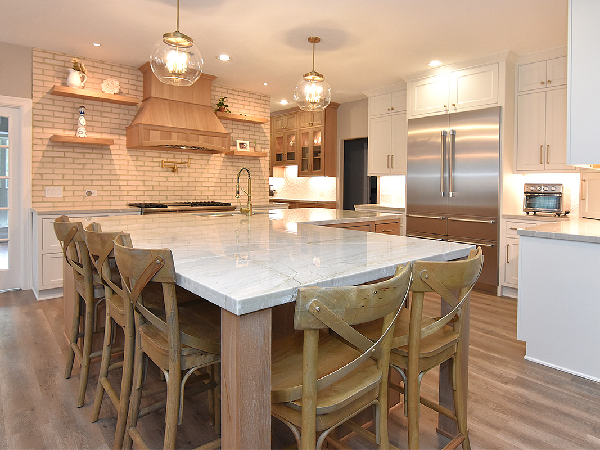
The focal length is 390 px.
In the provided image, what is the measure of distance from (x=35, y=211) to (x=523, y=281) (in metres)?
4.59

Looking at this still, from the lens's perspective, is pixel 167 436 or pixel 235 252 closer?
pixel 167 436

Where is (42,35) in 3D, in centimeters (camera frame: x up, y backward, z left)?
(193, -408, 262)

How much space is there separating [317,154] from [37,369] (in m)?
5.28

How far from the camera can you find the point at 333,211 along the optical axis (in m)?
4.24

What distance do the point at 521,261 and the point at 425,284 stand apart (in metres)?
1.87

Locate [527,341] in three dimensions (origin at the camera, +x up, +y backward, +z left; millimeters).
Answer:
(-800, -2653, -1566)

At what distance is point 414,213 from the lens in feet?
16.8

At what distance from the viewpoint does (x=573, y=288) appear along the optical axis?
243 cm

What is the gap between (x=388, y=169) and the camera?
5770mm

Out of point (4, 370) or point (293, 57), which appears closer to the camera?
point (4, 370)

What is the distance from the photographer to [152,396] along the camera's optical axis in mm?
2189

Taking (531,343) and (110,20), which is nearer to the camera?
(531,343)

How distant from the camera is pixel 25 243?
4.51 m

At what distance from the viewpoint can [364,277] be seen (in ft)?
4.31

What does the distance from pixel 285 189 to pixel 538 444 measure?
22.4 feet

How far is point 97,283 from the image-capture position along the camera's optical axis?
2165mm

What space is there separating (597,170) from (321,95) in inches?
101

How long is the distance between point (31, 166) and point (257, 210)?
2.63 metres

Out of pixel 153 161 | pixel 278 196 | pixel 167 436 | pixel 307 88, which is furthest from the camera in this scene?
pixel 278 196

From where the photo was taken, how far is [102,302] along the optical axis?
2277mm

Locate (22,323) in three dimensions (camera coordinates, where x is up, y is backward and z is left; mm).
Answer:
(-826, -3358, 2318)

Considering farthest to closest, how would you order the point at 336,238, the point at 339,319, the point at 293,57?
1. the point at 293,57
2. the point at 336,238
3. the point at 339,319
